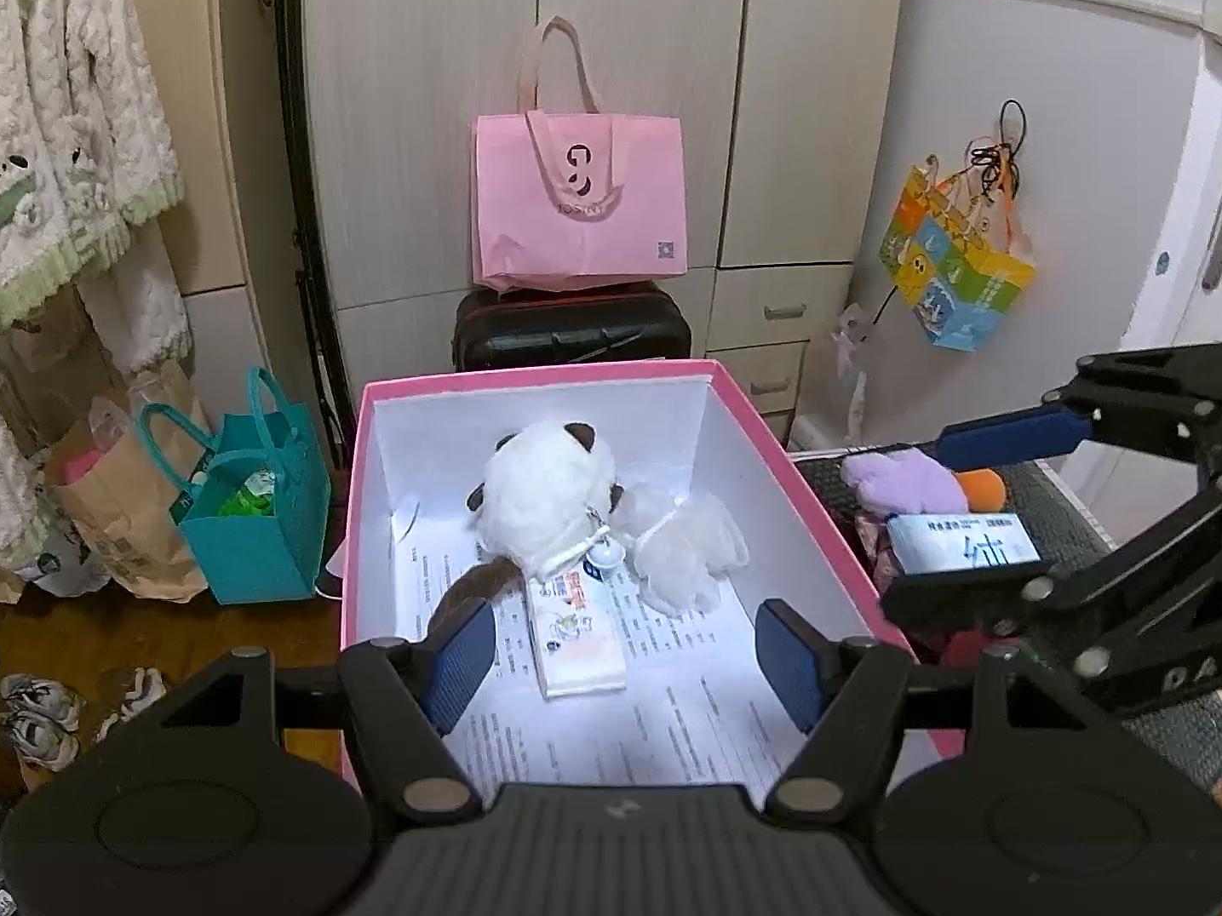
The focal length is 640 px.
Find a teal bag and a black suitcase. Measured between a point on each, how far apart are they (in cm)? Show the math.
Teal bag: at (267, 557), depth ≈ 82.3 cm
Black suitcase: at (632, 319), depth ≈ 94.0 cm
Difference across the image ≈ 63.9 cm
Depth difference = 94.0 − 82.3 = 11.7 cm
Straight-line distance = √(difference across the image² + depth difference²) = √(63.9² + 11.7²) = 65.0 cm
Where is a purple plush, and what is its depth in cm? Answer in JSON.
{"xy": [906, 480], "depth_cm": 40.2}
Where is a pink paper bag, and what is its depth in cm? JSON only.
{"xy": [579, 200], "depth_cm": 87.1}
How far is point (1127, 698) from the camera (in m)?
0.09
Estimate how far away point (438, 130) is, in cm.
84.3
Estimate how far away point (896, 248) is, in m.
1.00
